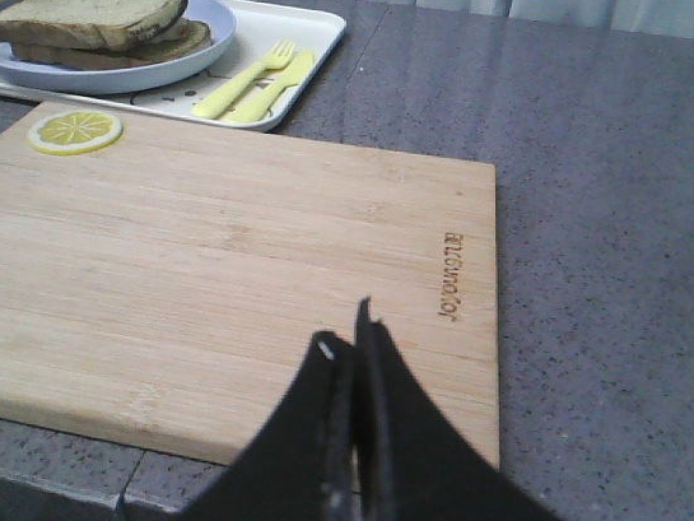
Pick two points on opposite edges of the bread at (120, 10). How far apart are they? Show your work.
Actual size ≈ 14.9 cm
Edge pixels: (6, 8), (183, 12)
Size in the image = √((183 - 6)² + (12 - 8)²) = 177 px
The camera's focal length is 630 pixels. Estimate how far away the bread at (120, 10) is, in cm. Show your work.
Distance = focal length × actual size / size in the image = 630 × 14.9 / 177 = 53.0 cm
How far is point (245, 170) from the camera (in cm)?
40.4
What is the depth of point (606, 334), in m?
0.326
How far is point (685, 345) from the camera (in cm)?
32.2
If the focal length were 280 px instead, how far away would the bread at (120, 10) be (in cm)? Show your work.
Distance = focal length × actual size / size in the image = 280 × 14.9 / 177 = 23.6 cm
